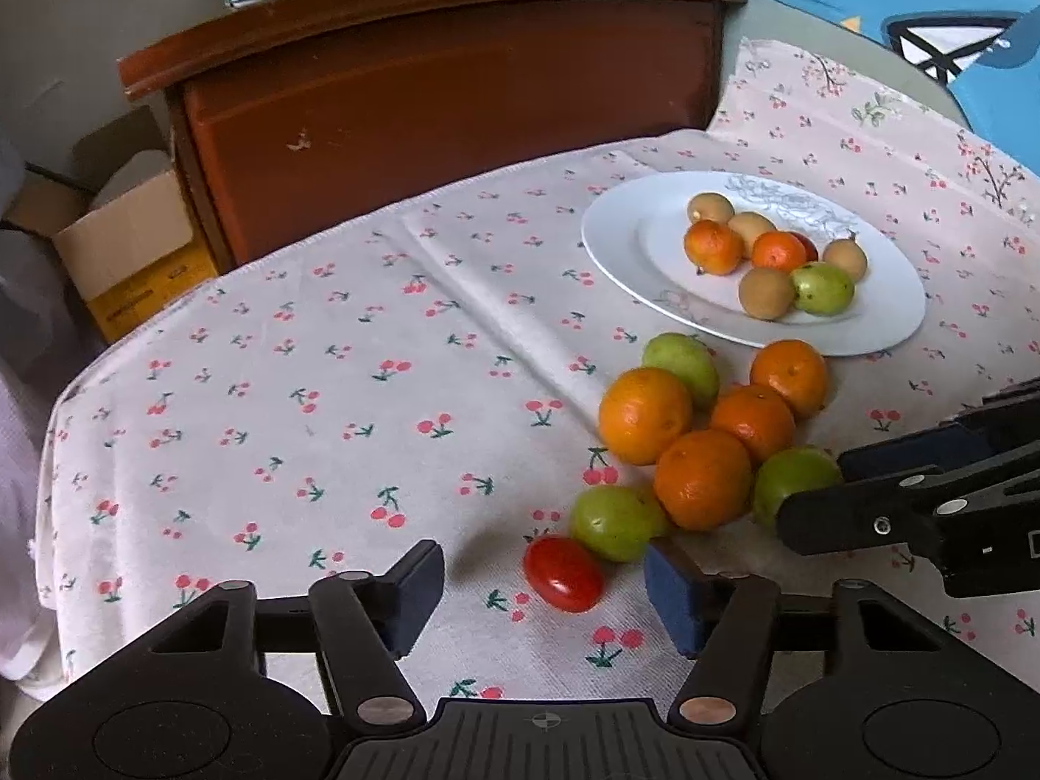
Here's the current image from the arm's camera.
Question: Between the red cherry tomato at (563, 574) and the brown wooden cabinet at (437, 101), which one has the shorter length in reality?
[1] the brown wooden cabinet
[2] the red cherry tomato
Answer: 2

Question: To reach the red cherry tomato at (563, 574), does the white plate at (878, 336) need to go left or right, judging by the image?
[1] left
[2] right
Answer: 1

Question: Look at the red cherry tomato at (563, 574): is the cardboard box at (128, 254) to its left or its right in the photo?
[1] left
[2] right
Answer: 1

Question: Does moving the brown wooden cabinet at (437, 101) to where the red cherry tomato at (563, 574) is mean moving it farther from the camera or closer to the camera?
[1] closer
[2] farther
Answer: 1

